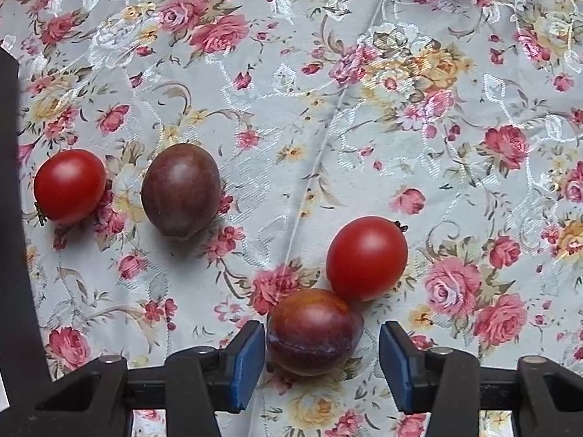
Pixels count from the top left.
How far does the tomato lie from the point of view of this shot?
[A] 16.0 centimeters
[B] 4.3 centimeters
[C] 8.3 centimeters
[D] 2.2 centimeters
A
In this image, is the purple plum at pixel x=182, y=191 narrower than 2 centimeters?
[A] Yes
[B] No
B
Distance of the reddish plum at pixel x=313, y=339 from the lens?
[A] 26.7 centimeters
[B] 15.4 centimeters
B
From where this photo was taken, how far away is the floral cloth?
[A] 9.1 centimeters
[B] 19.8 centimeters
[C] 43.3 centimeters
B
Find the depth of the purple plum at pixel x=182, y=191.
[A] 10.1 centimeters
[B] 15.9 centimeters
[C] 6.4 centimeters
B
